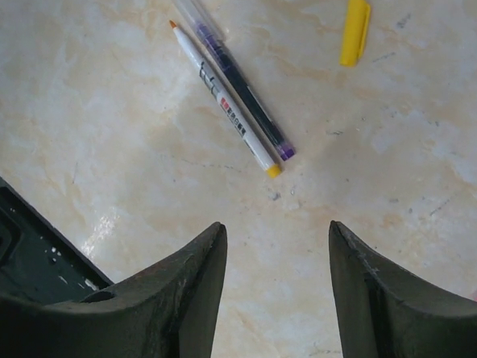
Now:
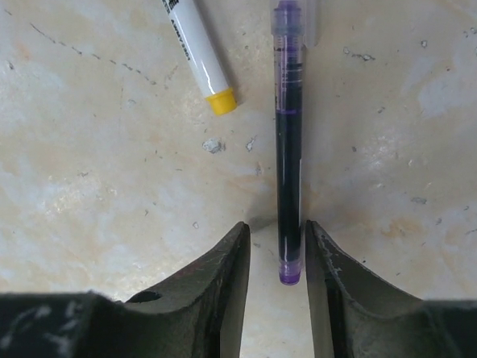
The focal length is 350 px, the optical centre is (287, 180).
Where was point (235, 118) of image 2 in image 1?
[282, 178]
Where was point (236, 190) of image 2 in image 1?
[291, 219]
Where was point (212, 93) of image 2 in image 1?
[267, 168]
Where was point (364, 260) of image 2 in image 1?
[376, 247]
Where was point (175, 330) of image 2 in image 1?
on the gripper
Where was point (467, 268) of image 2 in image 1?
[441, 237]
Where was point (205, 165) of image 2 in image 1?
[272, 208]
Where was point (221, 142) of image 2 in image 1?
[277, 193]
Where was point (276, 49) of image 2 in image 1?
[293, 140]
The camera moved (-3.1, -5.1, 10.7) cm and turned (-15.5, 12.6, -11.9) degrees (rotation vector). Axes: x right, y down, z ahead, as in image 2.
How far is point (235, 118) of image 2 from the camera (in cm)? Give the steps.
Same point in image 1: (282, 178)
Lens distortion: small
Without the rotation = (282, 178) rotated by (15.5, -12.6, 11.9) degrees = (213, 70)
Parallax in y = 70 - 118 = -48 px
Pixels from centre = 70 - 180 = -110 px
Depth = (focal length · move down - pixels from centre · move ahead) / parallax = (350 · (-5.1) - (-110) · 10.7) / (-48) = (-1785 - (-1177)) / (-48) = -608 / (-48) = 12.7 cm
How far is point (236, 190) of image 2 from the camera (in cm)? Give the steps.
Same point in image 1: (291, 219)
Lens distortion: small
Without the rotation = (291, 219) rotated by (15.5, -12.6, 11.9) degrees = (214, 116)
Parallax in y = 116 - 190 = -74 px
Pixels from centre = 116 - 180 = -64 px
Depth = (focal length · move down - pixels from centre · move ahead) / parallax = (350 · (-5.1) - (-64) · 10.7) / (-74) = (-1785 - (-684.8)) / (-74) = -1100.2 / (-74) = 14.9 cm
